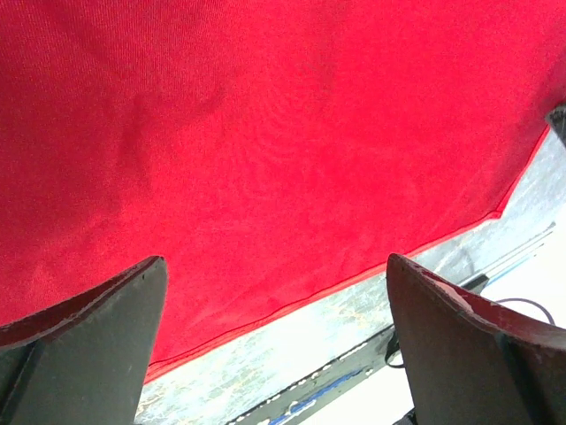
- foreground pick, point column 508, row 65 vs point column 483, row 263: point column 508, row 65
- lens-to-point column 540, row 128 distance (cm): 36.3
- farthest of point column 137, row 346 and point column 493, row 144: point column 493, row 144
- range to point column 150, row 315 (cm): 12.7
